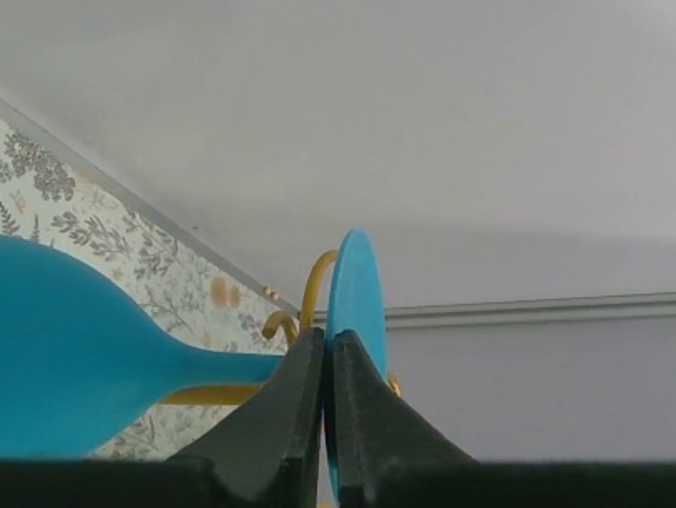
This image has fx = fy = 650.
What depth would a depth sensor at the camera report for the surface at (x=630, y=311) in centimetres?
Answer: 91
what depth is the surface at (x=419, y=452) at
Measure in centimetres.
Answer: 8
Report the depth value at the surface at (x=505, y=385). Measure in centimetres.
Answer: 95
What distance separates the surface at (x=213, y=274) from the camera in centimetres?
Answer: 80
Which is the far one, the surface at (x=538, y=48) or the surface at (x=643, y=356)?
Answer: surface at (x=643, y=356)
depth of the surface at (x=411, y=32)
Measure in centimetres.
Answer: 43
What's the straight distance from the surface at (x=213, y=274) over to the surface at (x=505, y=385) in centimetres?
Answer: 46
